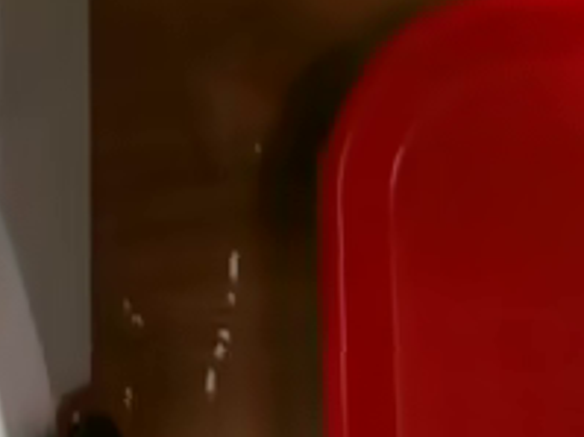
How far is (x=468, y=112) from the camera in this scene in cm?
24.6

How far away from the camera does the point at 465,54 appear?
0.24m

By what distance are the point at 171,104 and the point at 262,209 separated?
3.8 centimetres

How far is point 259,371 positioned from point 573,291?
0.248 feet

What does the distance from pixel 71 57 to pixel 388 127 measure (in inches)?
3.28

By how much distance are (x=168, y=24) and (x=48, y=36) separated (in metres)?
0.04

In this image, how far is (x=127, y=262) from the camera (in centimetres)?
26.0

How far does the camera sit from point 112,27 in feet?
0.86

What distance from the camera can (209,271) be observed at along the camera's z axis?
25.6 centimetres

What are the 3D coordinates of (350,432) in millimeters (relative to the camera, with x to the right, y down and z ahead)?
(12, 49, 236)

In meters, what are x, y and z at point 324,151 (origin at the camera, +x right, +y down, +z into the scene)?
(0.007, -0.017, 0.254)

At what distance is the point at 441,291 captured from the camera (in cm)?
24.7

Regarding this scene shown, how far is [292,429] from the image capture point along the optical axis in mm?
253

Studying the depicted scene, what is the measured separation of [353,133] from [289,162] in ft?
0.08

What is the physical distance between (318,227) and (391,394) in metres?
0.04

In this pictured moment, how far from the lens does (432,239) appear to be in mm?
247

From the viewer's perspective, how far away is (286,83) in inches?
10.04

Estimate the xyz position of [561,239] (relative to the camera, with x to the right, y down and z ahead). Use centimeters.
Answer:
(6.0, 0.4, 24.3)
